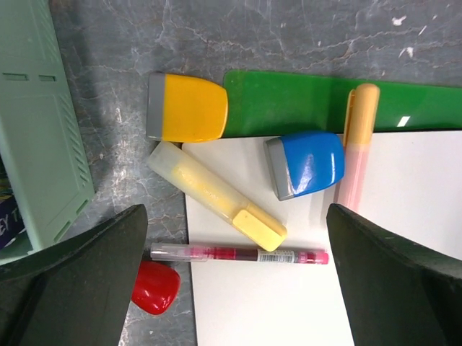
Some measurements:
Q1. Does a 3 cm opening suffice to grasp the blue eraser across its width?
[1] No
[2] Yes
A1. 1

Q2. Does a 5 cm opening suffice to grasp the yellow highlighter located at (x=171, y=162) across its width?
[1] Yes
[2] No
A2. 1

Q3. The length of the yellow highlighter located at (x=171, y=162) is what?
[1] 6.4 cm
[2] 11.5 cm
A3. 2

